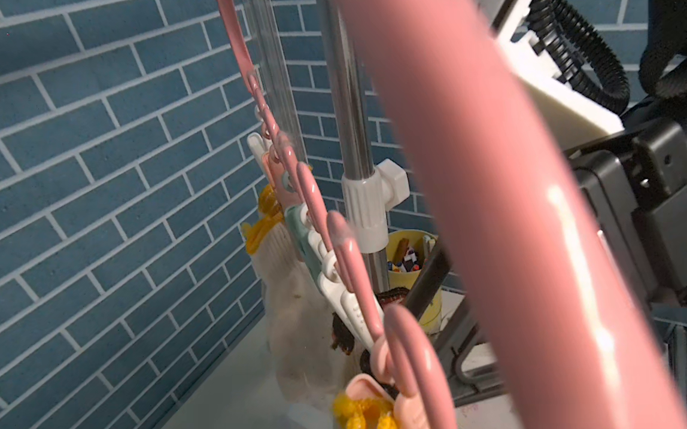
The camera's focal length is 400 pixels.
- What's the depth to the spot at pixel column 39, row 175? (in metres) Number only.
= 0.517
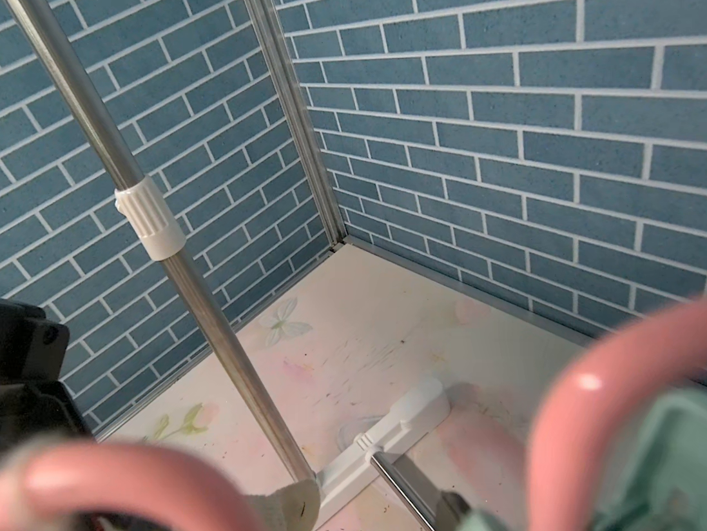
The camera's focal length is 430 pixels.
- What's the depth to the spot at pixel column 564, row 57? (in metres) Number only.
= 0.439
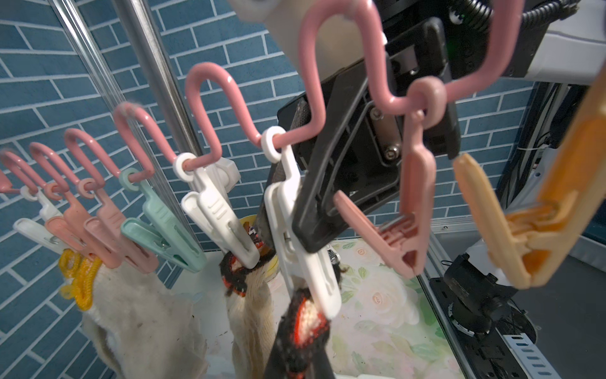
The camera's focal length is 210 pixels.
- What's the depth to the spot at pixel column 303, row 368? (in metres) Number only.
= 0.068
